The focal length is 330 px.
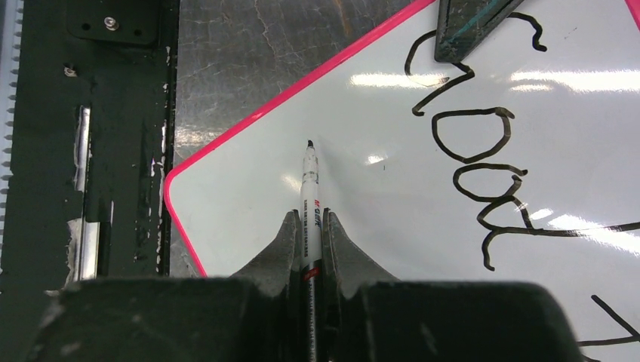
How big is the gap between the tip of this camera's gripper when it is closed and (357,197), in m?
0.052

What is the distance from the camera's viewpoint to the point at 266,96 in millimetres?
314

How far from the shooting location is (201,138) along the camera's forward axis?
297 millimetres

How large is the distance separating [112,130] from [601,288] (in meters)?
0.350

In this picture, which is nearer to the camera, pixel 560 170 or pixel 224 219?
pixel 560 170

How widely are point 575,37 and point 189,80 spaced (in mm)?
282

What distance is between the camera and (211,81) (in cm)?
30.4

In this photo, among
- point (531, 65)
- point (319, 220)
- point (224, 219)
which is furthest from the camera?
point (224, 219)

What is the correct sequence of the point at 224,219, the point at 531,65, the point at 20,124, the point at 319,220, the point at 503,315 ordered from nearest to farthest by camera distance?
the point at 503,315 → the point at 319,220 → the point at 531,65 → the point at 224,219 → the point at 20,124

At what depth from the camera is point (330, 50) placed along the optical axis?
33.4 cm

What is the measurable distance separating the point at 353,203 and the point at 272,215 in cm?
6.0

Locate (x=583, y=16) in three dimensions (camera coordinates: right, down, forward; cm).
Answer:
(11.1, -6.9, 13.6)

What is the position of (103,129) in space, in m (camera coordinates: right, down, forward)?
(-0.184, -0.045, 0.278)

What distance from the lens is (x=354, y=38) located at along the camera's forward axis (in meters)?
0.341

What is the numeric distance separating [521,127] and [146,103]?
287 mm

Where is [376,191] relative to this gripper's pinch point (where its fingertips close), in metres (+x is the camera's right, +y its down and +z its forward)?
(0.036, -0.011, 0.039)

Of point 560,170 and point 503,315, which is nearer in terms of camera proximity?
point 503,315

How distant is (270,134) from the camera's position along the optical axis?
0.210 m

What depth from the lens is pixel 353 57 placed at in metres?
0.177

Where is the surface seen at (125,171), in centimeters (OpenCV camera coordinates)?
(-16.6, -0.9, 27.9)

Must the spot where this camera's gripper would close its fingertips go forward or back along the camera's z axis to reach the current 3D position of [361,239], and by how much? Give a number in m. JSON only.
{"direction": "forward", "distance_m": 0.050}

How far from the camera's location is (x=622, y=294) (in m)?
0.151

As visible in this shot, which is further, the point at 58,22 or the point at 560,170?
the point at 58,22

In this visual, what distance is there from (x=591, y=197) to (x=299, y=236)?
0.452 ft

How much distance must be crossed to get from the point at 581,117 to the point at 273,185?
167mm

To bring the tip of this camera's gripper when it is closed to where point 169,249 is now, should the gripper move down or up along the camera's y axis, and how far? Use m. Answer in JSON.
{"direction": "down", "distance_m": 0.042}

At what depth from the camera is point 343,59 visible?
179 millimetres
